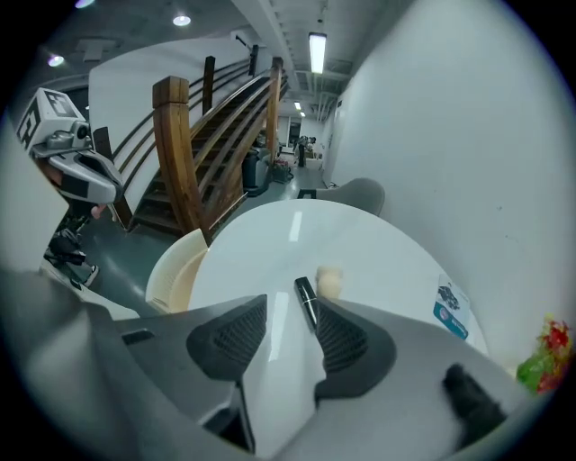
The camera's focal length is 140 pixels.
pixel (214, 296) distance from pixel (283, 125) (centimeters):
484.8
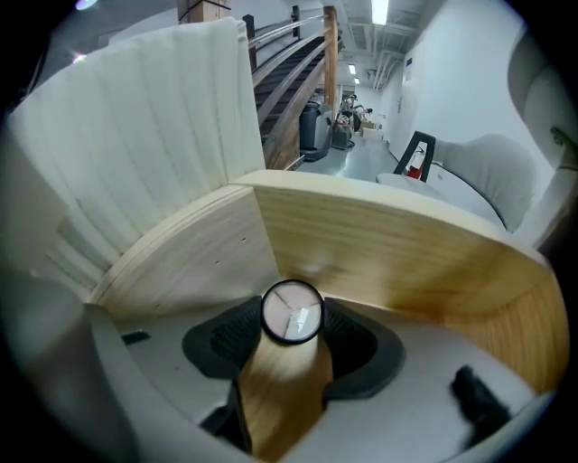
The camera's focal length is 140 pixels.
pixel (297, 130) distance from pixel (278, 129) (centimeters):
40.5
